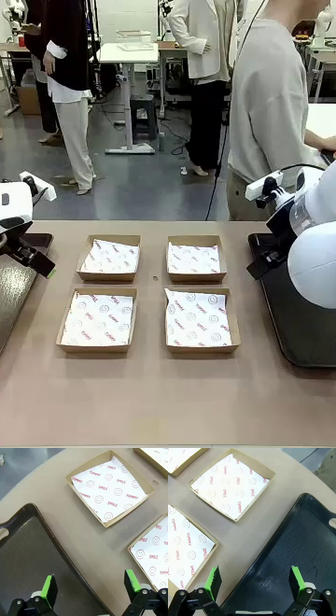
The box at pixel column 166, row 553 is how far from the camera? 22.2 cm
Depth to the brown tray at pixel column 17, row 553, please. 26.9 cm
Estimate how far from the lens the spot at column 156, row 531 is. 23.5 cm
